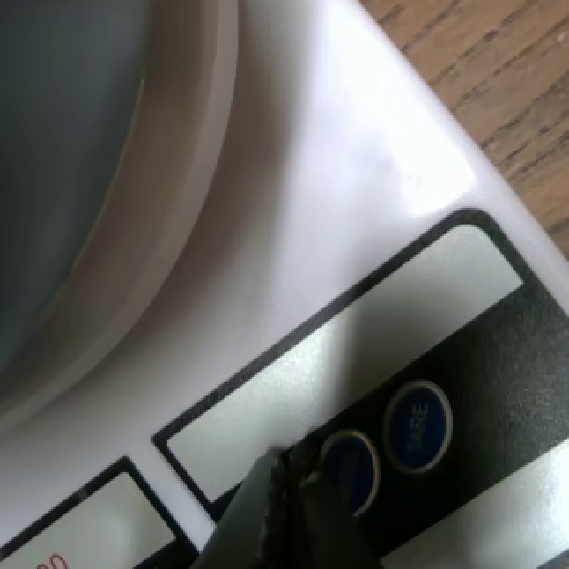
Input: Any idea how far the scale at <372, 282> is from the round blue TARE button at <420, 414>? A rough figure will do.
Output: They're about 2 cm apart.
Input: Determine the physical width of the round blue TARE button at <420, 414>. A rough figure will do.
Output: I'd put it at 1 cm.
